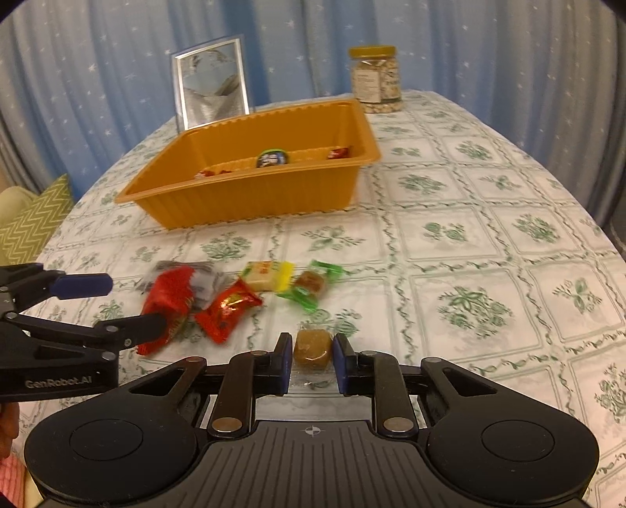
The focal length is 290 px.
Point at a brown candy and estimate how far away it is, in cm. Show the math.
Location: (312, 348)
Edges: (313, 329), (313, 369)
Size in pixels = 369 - 329 = 40 px
Actual size ≈ 1.9 cm
Distance from the camera = focal length × actual size / size in pixels = 290 × 1.9 / 40 = 13.8 cm
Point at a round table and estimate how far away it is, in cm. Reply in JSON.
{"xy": [489, 235], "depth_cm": 22.5}
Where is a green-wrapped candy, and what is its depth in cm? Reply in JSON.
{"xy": [311, 283], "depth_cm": 20.1}
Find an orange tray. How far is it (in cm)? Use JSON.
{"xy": [250, 199], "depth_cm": 26.8}
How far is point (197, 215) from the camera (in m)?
0.288
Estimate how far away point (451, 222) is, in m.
0.246
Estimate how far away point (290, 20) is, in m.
0.549
